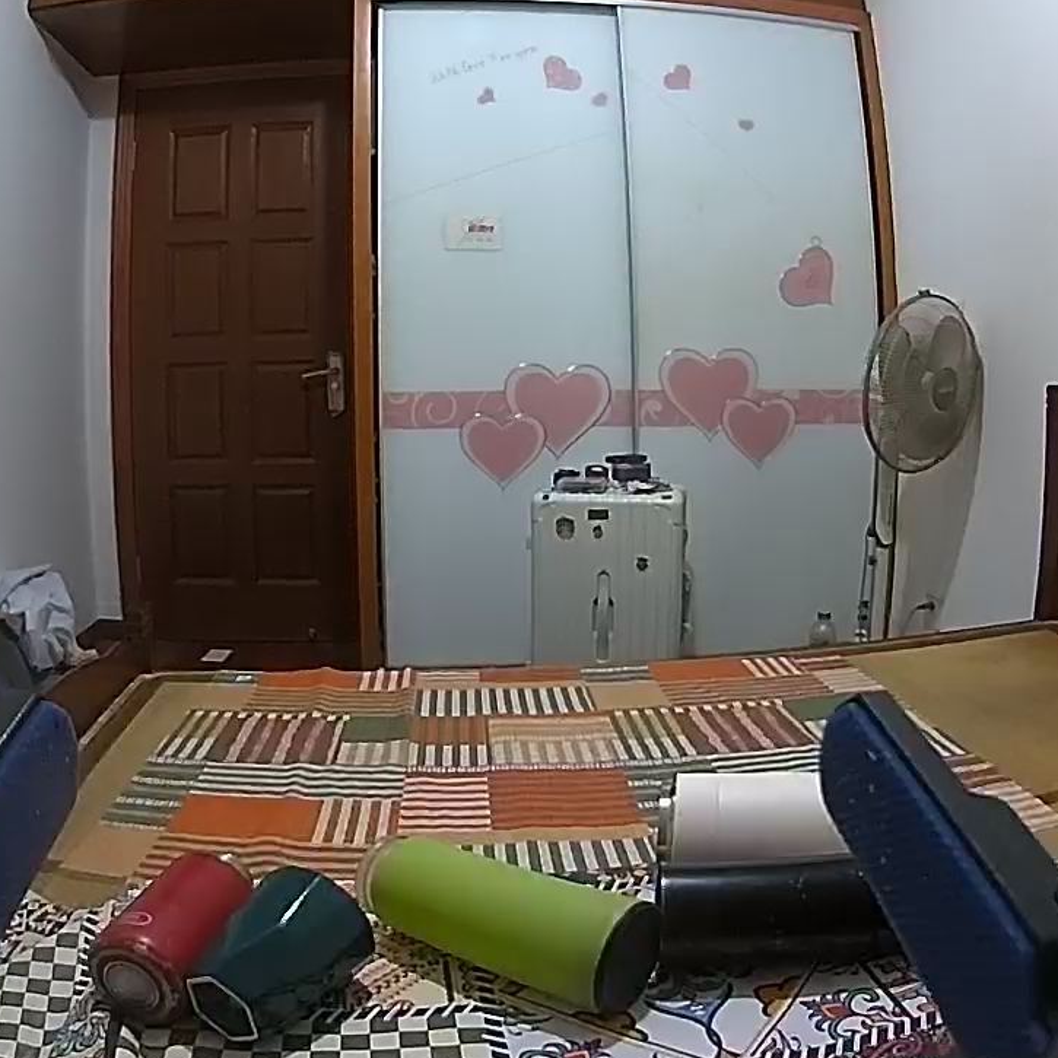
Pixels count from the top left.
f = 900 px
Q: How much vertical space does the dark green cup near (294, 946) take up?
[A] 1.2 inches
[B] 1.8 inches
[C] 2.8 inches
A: [C]
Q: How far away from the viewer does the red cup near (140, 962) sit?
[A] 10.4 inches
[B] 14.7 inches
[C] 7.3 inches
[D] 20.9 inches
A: [B]
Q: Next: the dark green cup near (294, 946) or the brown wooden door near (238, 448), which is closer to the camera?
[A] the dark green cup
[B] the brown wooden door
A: [A]
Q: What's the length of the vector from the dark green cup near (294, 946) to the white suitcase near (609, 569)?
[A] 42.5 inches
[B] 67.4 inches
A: [B]
